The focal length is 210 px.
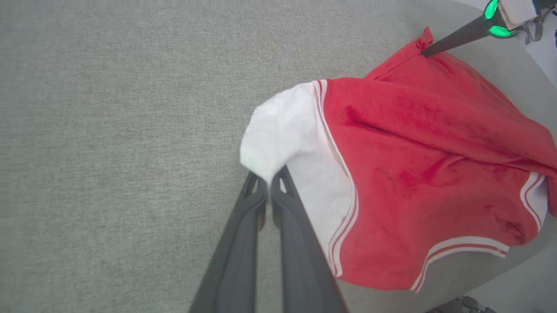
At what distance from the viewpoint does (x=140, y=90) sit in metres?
0.178

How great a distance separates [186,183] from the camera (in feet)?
0.525

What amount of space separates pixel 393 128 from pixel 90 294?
0.270 meters

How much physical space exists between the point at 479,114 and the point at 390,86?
0.333ft

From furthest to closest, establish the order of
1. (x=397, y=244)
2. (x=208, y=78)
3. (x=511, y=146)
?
(x=511, y=146) → (x=208, y=78) → (x=397, y=244)

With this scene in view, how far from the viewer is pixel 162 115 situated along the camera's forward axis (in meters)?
0.174

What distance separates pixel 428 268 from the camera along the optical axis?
198 mm

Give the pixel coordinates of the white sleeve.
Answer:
(287,131)

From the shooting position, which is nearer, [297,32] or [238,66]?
[238,66]

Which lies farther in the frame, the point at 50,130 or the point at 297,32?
the point at 297,32

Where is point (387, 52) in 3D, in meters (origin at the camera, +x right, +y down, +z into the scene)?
(0.140, -0.124, 0.273)

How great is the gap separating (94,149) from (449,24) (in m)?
0.532

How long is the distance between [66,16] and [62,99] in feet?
0.338

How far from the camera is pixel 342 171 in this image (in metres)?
0.186

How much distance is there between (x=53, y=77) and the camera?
167mm

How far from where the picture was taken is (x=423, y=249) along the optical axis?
0.181 m

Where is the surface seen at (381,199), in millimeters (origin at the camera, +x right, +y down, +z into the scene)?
(91, 45, 187)

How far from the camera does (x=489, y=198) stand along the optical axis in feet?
0.689
